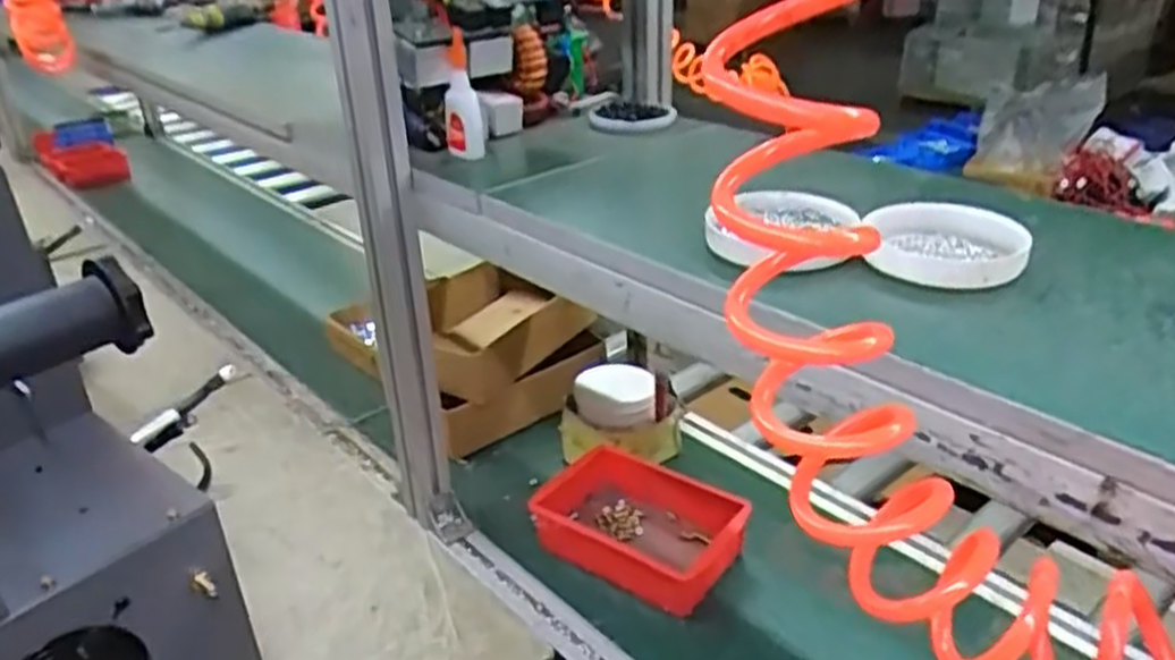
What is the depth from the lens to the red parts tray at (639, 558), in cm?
91.6
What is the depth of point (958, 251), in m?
0.60
